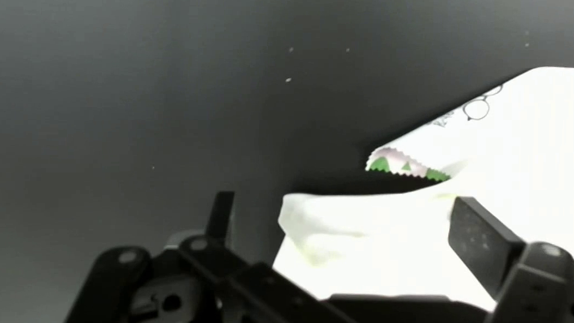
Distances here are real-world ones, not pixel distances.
> Work out how far the spot at (529,228) is from the spot at (308,141).
Roughly 112 millimetres.
> From the spot at (288,201), how far is the spot at (79,153)?
Roughly 110 millimetres.
> Calculate the distance from the spot at (503,7) to the spot at (311,290).
Roughly 156 millimetres.
> Am I right that the spot at (513,280) is closer to the camera than the spot at (288,201), or not?
Yes.
> How far does the camera sit from the spot at (79,153)?
Roughly 202 millimetres.
> Can you see whether the spot at (503,7) or the spot at (529,228) is farther from the camera?
The spot at (529,228).
